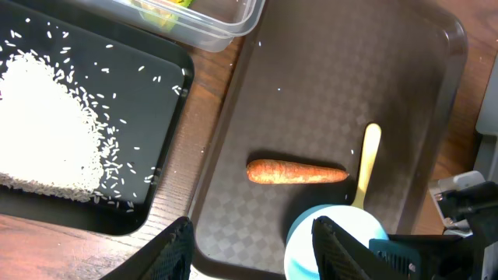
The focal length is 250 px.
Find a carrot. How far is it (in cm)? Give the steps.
Pixel: (268, 171)
Edges: (297, 163), (297, 183)
Span in the image = 183 - 163 = 20 px
Real span ~ 2.3 cm
Distance = focal length * real span / span in the image = 250 * 2.3 / 20 = 28.8 cm
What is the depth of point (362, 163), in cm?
33.1
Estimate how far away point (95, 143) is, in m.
0.258
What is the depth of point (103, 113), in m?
0.258
